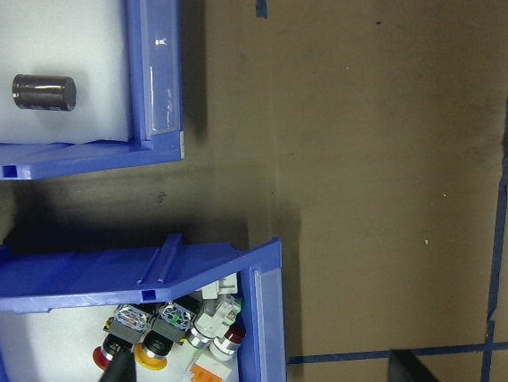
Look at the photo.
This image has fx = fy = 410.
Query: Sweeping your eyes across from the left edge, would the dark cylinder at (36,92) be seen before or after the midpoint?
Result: Before
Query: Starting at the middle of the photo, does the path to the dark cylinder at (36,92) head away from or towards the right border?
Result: Away from
